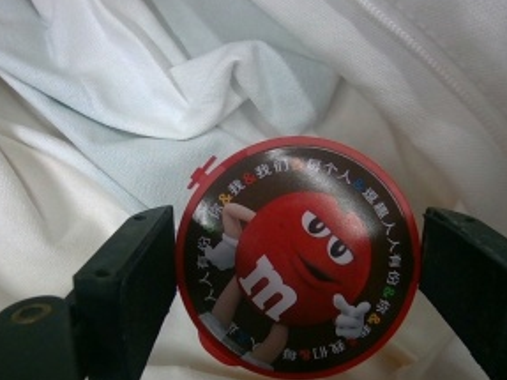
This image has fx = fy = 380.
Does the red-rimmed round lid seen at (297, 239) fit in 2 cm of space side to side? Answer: nope
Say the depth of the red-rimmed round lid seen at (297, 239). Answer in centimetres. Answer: about 9.6 cm
